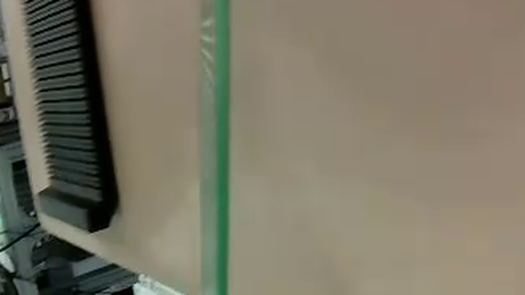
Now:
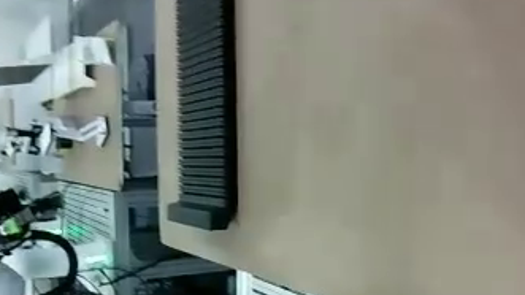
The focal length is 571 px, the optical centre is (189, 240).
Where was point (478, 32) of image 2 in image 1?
out of view
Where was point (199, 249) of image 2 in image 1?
[82, 241]
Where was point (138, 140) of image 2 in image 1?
hidden
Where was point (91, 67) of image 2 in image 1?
out of view
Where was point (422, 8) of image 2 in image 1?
out of view
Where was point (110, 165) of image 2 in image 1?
out of view
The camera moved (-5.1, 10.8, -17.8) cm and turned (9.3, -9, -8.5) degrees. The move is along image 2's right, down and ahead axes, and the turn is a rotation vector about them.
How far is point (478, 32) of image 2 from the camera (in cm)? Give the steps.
In image 1: out of view, so can't triangulate
Depth by eye ≈ 45.0 cm
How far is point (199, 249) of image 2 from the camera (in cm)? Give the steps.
In image 1: (82, 241)
Lens distortion: small
Without the rotation = (82, 241) rotated by (-9.3, 9, 8.5) degrees = (166, 324)
Disparity in y = 324 - 249 = 75 px
Pixels from centre = 324 - 240 = 84 px
Depth = (focal length · move down - pixels from centre · move ahead) / disparity = (571 · 10.8 - 84 · (-17.8)) / 75 = (6166.8 - (-1495.2)) / 75 = 7662 / 75 = 102.2 cm
